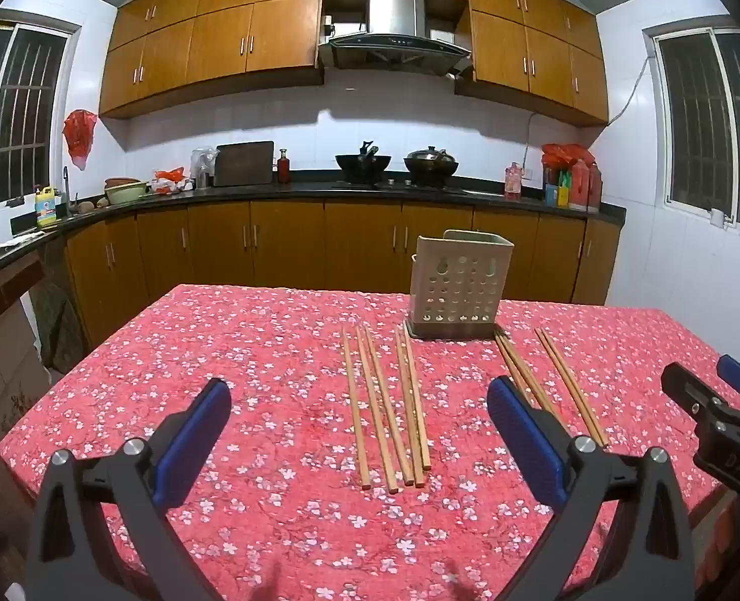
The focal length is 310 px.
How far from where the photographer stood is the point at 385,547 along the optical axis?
15.8 centimetres

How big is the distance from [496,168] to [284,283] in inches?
63.41

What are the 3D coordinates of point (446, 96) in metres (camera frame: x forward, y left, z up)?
(1.702, -0.523, 1.366)

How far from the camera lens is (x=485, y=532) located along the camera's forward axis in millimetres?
164

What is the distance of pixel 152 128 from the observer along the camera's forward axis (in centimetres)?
162.3

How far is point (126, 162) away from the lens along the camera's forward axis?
1.69 m

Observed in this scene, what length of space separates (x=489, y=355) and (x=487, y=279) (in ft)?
0.33

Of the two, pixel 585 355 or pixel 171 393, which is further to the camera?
pixel 585 355

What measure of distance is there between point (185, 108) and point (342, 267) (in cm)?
168.6

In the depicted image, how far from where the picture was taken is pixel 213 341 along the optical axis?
380mm

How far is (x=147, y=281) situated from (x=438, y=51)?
2.14m

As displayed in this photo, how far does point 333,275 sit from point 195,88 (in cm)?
150.1

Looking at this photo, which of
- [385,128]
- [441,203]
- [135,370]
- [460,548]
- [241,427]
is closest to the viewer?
[460,548]

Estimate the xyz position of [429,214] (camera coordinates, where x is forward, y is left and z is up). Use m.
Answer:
(1.463, -0.295, 0.423)

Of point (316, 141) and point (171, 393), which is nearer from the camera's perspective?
point (171, 393)

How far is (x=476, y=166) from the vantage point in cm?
189.0

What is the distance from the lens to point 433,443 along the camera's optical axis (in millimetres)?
251

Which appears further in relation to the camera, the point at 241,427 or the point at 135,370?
the point at 135,370

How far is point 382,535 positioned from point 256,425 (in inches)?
5.94

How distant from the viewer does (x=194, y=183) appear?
175.7 centimetres

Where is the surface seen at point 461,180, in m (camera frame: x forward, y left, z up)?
(1.917, -0.625, 0.807)

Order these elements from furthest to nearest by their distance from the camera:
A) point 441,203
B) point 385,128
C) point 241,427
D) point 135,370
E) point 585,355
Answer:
point 385,128, point 441,203, point 585,355, point 135,370, point 241,427

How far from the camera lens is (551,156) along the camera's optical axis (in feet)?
5.75
